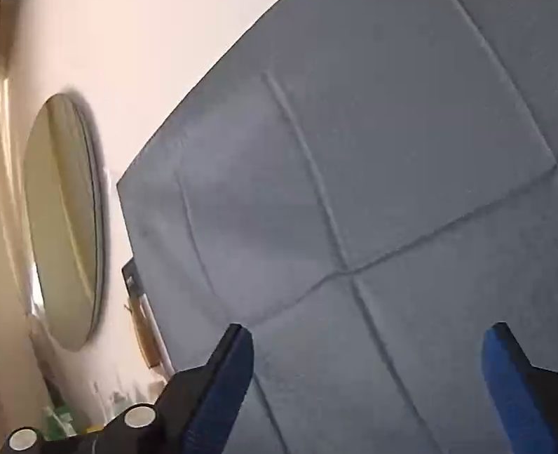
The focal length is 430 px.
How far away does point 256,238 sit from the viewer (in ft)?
1.565

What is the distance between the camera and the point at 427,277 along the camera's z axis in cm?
34.2

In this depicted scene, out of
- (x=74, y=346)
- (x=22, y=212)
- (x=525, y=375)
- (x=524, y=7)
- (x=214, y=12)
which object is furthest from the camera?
(x=22, y=212)

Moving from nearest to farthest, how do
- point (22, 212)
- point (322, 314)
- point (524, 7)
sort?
point (524, 7) < point (322, 314) < point (22, 212)

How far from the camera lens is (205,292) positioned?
552mm

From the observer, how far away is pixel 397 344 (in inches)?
14.37

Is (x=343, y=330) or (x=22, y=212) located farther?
(x=22, y=212)

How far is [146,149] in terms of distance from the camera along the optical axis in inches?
24.80

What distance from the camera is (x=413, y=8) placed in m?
0.331

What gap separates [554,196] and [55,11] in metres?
1.246

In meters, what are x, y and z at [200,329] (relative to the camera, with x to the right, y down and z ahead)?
(-0.109, 0.137, 0.569)

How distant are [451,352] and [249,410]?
0.965 ft

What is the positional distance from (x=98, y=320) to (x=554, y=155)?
0.829m

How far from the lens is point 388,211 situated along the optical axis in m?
0.364

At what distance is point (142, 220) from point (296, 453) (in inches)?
15.87

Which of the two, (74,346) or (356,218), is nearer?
(356,218)

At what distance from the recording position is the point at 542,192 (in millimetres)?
273

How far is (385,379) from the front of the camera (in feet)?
1.233

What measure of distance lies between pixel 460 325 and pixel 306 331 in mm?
167

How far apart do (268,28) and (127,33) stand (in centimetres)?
36.4

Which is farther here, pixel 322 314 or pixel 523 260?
pixel 322 314

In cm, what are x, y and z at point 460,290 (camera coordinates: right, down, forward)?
(14.4, 5.1, 32.2)

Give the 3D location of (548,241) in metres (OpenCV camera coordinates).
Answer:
(0.195, 0.011, 0.271)
